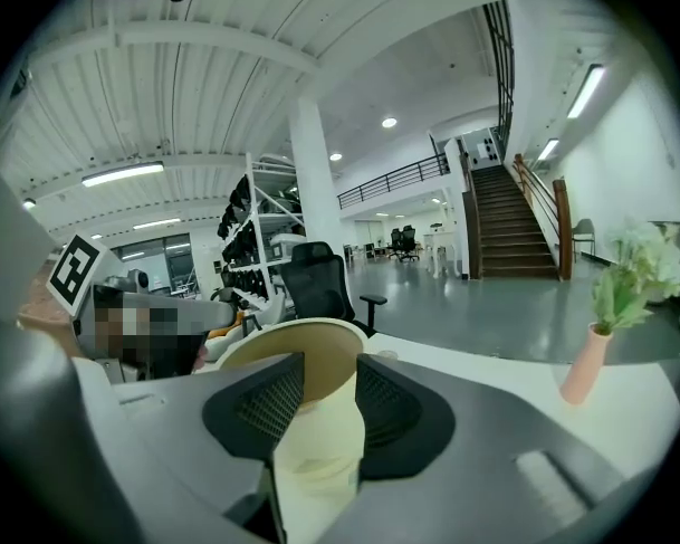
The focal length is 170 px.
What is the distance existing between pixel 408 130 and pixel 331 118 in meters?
2.884

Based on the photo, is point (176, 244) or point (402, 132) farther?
point (402, 132)

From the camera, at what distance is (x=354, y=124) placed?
4478mm

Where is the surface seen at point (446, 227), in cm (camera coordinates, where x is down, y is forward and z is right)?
(-74.0, 252.3, 176.9)

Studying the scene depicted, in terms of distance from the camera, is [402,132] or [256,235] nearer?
[256,235]

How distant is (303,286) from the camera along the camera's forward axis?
125.5 centimetres

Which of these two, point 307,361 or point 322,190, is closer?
point 307,361

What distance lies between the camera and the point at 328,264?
1356 mm

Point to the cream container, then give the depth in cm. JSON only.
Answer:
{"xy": [270, 341], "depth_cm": 23.6}

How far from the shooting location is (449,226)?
247.3cm

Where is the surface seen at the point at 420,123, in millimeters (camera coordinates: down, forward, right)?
(-5135, 4438, 2838)

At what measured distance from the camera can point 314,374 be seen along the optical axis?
25.1 centimetres

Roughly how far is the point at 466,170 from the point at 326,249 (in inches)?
164.71

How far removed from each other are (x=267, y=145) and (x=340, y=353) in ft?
9.854

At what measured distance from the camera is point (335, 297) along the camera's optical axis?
1.307 meters

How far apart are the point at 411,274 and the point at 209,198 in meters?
5.131

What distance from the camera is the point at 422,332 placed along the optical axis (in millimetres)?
1341

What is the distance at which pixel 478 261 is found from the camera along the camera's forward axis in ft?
6.718
